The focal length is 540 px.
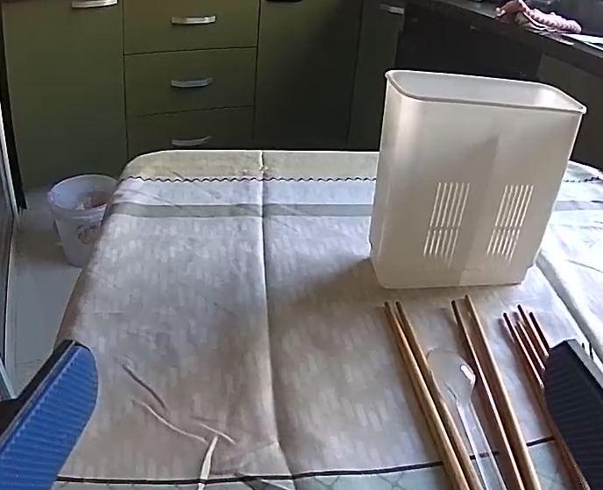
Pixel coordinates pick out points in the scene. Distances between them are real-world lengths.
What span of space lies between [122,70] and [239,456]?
5.375ft

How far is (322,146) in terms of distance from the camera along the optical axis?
2152 mm

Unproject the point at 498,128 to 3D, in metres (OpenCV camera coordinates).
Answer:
(0.133, -0.077, 0.342)

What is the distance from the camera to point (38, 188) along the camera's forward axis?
5.823 ft

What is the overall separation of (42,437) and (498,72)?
1421mm

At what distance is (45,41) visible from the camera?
4.897 ft

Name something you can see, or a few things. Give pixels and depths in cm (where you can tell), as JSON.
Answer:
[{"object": "clothed table", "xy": [236, 325], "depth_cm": 37.2}, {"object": "clear plastic spoon", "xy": [464, 413]}, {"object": "white slotted utensil holder", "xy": [468, 185], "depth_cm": 36.7}, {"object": "small bin", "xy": [78, 216], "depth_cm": 147.8}]

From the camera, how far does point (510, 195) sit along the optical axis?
0.376 meters

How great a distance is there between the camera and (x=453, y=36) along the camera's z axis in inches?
56.14

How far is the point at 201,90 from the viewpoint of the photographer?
5.960 ft

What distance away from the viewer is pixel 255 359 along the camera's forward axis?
34.5 cm

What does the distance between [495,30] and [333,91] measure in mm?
859

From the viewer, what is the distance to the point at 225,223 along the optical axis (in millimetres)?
485

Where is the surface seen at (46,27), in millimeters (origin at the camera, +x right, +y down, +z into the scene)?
(-815, -669, 1472)

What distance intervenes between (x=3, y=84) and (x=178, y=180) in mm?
1446

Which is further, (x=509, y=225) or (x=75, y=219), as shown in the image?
(x=75, y=219)

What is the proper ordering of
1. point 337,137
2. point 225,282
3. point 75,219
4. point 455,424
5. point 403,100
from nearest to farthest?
point 455,424
point 403,100
point 225,282
point 75,219
point 337,137

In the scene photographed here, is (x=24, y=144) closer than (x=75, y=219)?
No
